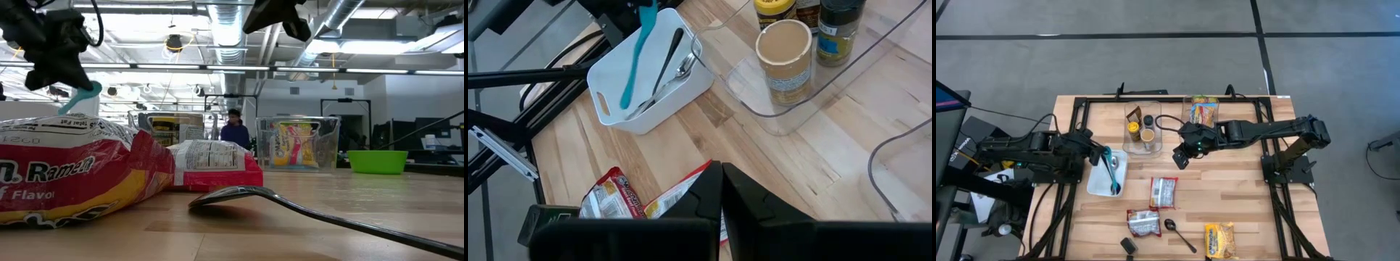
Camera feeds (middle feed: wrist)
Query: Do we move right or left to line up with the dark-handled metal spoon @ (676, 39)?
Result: Left.
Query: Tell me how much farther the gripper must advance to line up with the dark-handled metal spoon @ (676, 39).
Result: 359mm.
